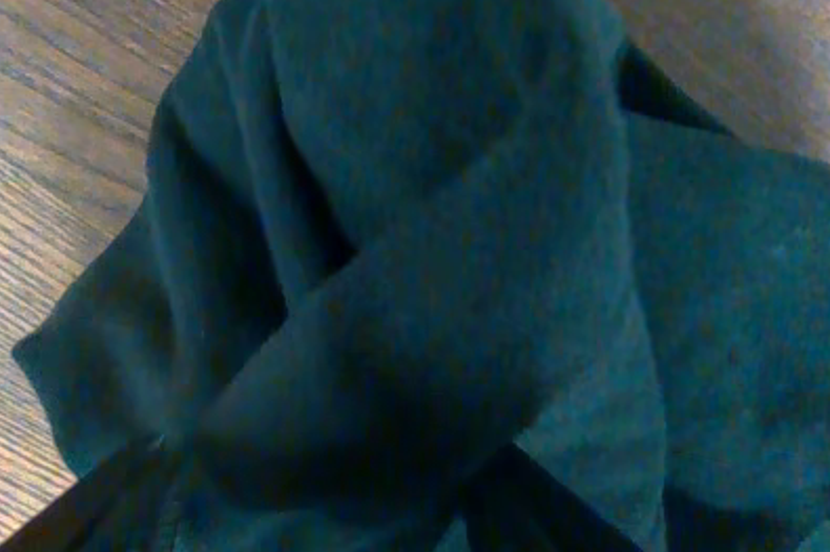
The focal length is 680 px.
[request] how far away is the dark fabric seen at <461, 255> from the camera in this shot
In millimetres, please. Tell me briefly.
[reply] Approximately 77 millimeters.
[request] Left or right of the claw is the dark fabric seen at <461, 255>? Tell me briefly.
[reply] right
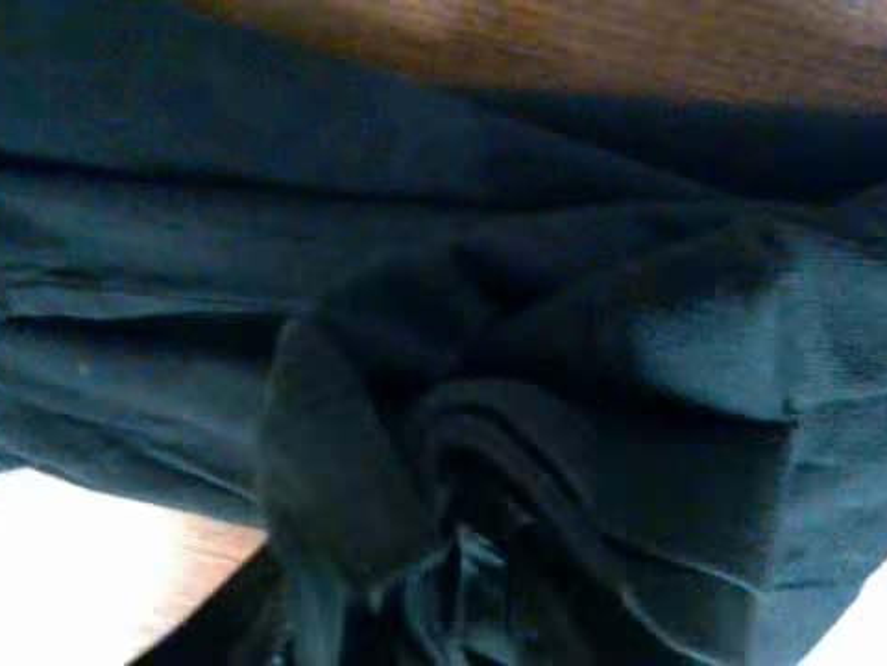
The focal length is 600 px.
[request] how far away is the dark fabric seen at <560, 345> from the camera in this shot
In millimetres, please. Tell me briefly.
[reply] Approximately 105 millimeters.
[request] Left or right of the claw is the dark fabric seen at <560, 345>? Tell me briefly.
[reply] right
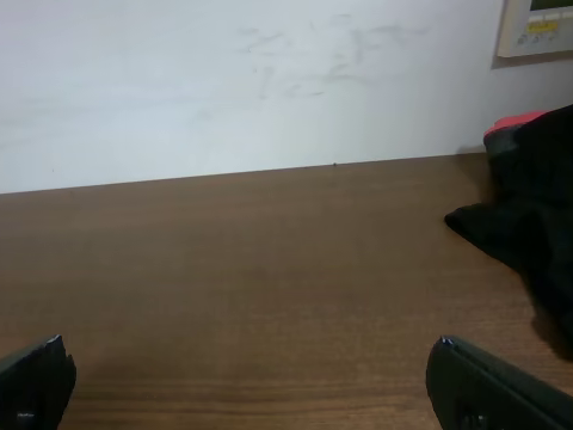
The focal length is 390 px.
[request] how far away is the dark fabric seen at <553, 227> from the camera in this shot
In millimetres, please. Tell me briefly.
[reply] Approximately 336 millimeters.
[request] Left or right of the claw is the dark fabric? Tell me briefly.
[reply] right
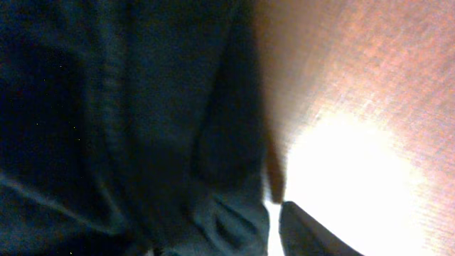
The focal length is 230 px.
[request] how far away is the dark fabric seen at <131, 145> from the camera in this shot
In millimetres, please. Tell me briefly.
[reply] Approximately 86 millimeters.
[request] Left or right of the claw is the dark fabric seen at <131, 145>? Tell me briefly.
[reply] left
